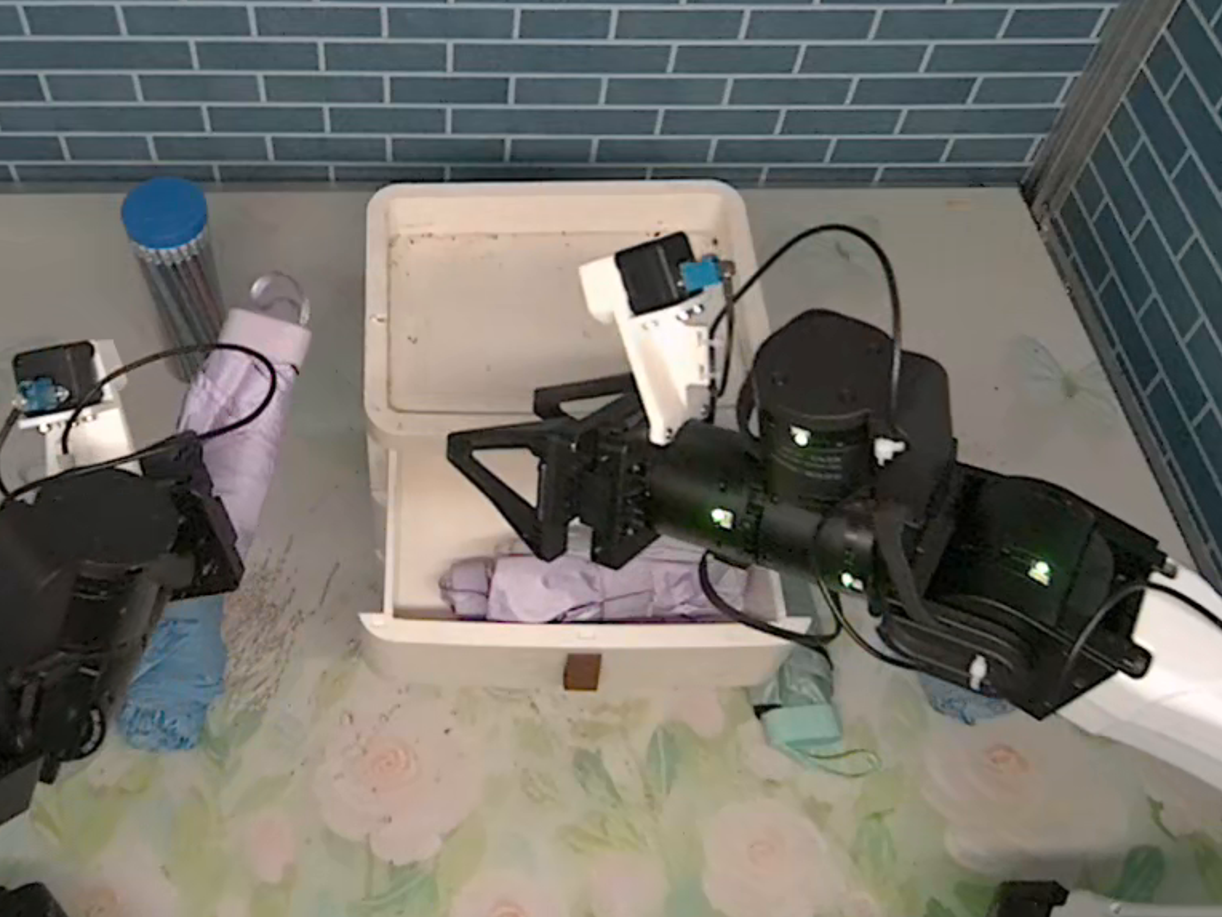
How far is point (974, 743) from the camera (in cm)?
88.0
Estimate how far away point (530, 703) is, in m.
0.893
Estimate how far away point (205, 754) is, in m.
0.867
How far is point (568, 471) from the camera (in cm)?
52.2
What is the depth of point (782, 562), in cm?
51.3
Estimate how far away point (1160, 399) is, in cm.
109.5
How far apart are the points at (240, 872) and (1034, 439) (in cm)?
76.6
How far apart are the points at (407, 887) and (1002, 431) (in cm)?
64.7
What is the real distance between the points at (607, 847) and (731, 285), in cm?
49.6
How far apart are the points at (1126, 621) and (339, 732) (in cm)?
58.7
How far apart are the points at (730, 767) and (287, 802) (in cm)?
32.4
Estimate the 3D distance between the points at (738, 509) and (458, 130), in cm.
76.4
